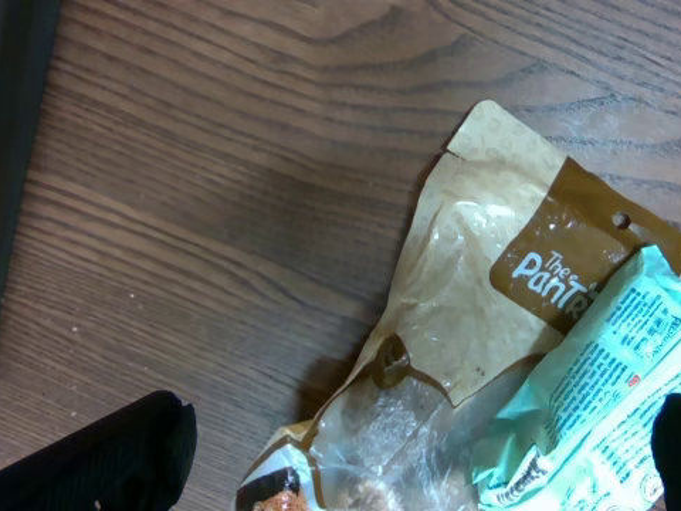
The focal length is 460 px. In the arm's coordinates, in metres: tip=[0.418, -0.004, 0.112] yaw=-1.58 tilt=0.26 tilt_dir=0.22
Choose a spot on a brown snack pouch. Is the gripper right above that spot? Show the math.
Brown snack pouch: pixel (491, 304)
Where the gripper would land: (418, 295)
Gap right in the picture ≈ 0.030 m
Gap up in the picture ≈ -0.004 m
Picture right, in the arm's axes = (cos(yaw), sin(yaw)) = (cos(-1.58), sin(-1.58)) = (-0.009, -1.000)
Picture up, in the arm's axes = (-sin(yaw), cos(yaw)) = (1.000, -0.009)
Move = gap right × picture right + gap up × picture up = 0.030 × (-0.009, -1.000) + (-0.004) × (1.000, -0.009) = (-0.004, -0.030) m
New position = tip + move = (0.418, -0.004) + (-0.004, -0.030) = (0.414, -0.034) m
Length of the move = √((-0.004)² + (-0.030)²) = 0.030 m
Lined up (within 0.02 m)? 0.030 ≥ 0.02, so no
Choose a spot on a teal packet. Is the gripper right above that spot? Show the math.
Teal packet: pixel (633, 383)
Where the gripper would land: (418, 295)
Gap right in the picture ≈ 0.082 m
Gap up in the picture ≈ -0.028 m
Picture right, in the arm's axes = (cos(yaw), sin(yaw)) = (cos(-1.58), sin(-1.58)) = (-0.009, -1.000)
Picture up, in the arm's axes = (-sin(yaw), cos(yaw)) = (1.000, -0.009)
Move = gap right × picture right + gap up × picture up = 0.082 × (-0.009, -1.000) + (-0.028) × (1.000, -0.009) = (-0.029, -0.082) m
New position = tip + move = (0.418, -0.004) + (-0.029, -0.082) = (0.389, -0.086) m
Length of the move = √((-0.029)² + (-0.082)²) = 0.087 m
Lined up (within 0.02 m)? 0.087 ≥ 0.02, so no
